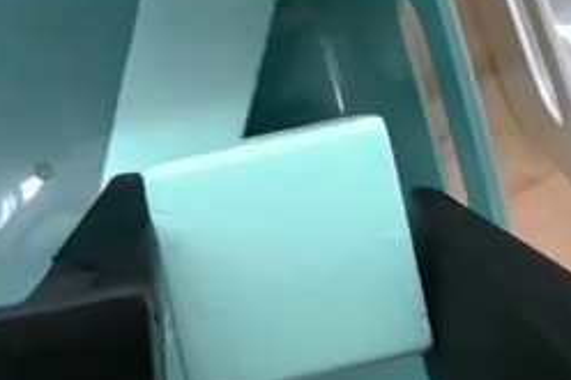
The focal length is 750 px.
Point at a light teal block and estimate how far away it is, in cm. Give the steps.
Location: (275, 208)
Edge pixels: (260, 136), (313, 374)
Size in pixels = √((313 - 260)² + (374 - 136)²) = 244 px
Physical size ≈ 3.0 cm
Distance = focal length × physical size / size in pixels = 750 × 3.0 / 244 = 9.2 cm
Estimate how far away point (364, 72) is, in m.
0.183
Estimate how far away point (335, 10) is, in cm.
18.4
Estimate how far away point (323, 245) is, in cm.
9.1
